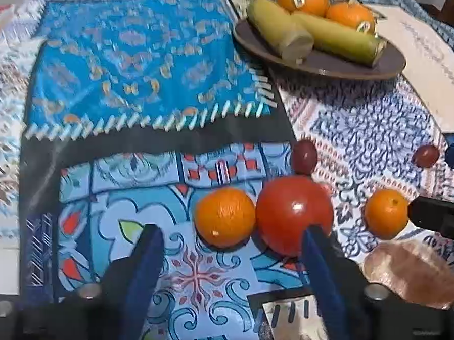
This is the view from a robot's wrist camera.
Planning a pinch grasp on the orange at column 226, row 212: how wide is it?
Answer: 1.4 inches
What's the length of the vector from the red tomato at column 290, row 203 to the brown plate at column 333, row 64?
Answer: 7.6 inches
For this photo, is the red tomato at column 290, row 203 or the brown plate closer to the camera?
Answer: the red tomato
